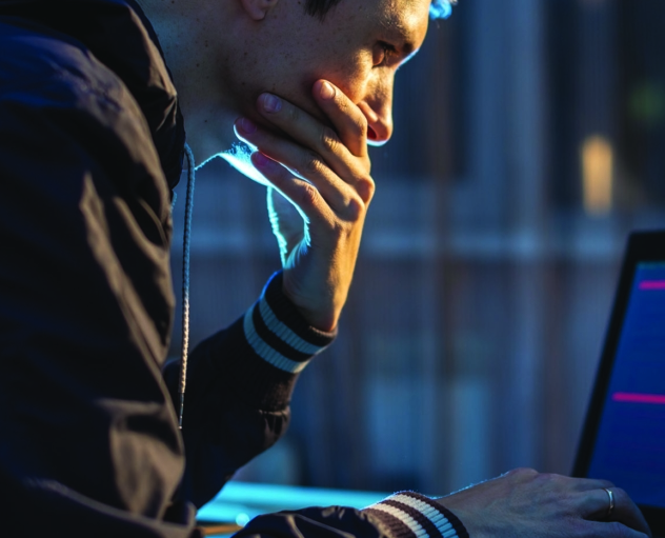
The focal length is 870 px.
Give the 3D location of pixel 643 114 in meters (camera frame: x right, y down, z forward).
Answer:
(0.70, -0.35, 1.96)

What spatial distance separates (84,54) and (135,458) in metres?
0.26

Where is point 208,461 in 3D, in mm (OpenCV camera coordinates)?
(-146, 227, 1021)

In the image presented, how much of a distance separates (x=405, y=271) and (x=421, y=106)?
1.19 feet

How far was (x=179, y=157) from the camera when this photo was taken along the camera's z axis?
0.75 m

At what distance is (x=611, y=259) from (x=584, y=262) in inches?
2.5

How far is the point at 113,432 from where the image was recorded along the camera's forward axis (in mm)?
480

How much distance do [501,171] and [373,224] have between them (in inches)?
12.4

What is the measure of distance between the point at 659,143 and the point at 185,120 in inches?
53.7

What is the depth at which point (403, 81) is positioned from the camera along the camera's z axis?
1.93 m

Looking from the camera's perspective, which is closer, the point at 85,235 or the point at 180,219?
the point at 85,235

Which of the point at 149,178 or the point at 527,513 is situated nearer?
the point at 149,178

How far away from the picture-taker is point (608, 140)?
1.95 meters

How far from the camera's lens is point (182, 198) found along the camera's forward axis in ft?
5.80

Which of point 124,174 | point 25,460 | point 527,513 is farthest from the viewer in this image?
point 527,513

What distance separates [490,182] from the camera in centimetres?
195

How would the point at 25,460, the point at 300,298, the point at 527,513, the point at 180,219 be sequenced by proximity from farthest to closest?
the point at 180,219 → the point at 300,298 → the point at 527,513 → the point at 25,460

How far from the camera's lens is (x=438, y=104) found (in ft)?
6.32

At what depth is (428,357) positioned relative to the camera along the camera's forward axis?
1922 mm

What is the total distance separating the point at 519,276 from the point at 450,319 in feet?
0.60

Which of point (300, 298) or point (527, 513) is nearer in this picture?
point (527, 513)

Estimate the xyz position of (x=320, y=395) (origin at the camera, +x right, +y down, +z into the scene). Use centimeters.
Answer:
(-3, 28, 189)

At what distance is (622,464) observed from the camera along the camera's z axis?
92cm
